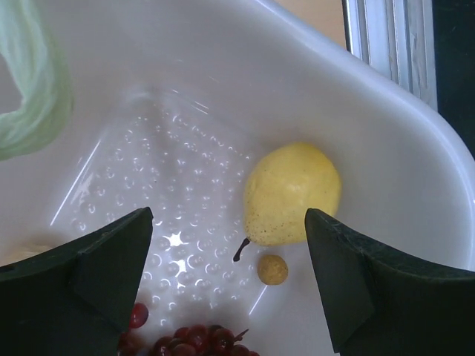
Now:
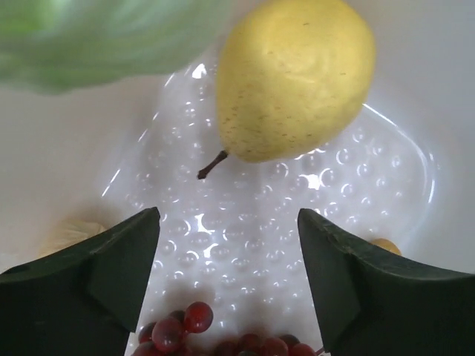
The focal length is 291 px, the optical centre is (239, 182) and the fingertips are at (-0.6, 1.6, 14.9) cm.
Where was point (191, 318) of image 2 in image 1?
[131, 316]
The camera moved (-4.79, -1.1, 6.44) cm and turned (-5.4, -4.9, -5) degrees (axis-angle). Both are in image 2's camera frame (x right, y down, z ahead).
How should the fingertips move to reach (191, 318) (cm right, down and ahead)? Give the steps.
Same point in image 1: (131, 316)
Lens distortion: small
Without the rotation = (131, 316) rotated by (5.4, 4.9, 5) degrees = (152, 273)
Disparity in y = 273 - 318 = -45 px
Pixels from centre = 273 - 182 = 91 px
Depth = (focal length * move down - pixels from centre * move ahead) / disparity = (291 * (-1.1) - 91 * 6.44) / (-45) = (-320.1 - 586.04) / (-45) = -906.14 / (-45) = 20.1 cm
Right of the camera = (x - centre x) * depth / focal length = (191 - 239) * 20.1 / 291 = -3.3 cm
Down from the camera = (y - centre y) * depth / focal length = (318 - 182) * 20.1 / 291 = 9.4 cm
Offset = (right, down, depth) - fingertips = (-3.3, 9.4, 20.1) - (-0.6, 1.6, 14.9) = (-2.7, 7.8, 5.2) cm
Between the fingers? no
